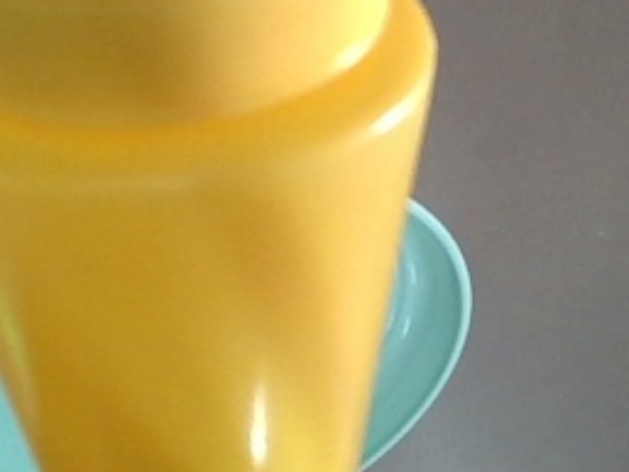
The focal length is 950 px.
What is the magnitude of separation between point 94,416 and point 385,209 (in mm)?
29

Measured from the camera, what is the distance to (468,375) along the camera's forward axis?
39.9cm

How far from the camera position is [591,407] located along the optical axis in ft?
1.519

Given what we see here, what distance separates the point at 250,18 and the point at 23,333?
0.099 feet

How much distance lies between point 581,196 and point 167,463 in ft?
0.915

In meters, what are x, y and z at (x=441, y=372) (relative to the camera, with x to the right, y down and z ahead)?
(0.043, 0.046, 0.327)

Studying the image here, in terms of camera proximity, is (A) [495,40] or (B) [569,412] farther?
(B) [569,412]

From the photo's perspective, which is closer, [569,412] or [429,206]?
[429,206]

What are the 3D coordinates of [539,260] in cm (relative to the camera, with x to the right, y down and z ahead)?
(8.4, 0.9, 35.5)

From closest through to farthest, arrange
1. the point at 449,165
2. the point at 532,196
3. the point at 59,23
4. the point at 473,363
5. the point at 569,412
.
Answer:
the point at 59,23, the point at 449,165, the point at 532,196, the point at 473,363, the point at 569,412

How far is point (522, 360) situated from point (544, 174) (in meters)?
0.115

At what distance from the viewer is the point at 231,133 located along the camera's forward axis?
6.4cm

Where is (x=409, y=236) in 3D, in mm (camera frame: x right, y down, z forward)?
(29, 0, 285)

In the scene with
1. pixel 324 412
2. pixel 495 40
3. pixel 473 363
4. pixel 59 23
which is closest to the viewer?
pixel 59 23

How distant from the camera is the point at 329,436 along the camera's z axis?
0.278 ft

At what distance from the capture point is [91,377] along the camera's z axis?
0.074 m

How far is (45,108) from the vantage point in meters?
0.063

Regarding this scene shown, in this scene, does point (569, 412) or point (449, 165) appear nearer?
point (449, 165)

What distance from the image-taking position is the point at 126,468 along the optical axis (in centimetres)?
8.1

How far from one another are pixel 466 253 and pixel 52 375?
0.272 meters

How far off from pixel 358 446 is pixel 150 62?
0.048m

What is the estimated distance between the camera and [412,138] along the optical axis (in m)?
0.083

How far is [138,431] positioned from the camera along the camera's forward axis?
7.7cm
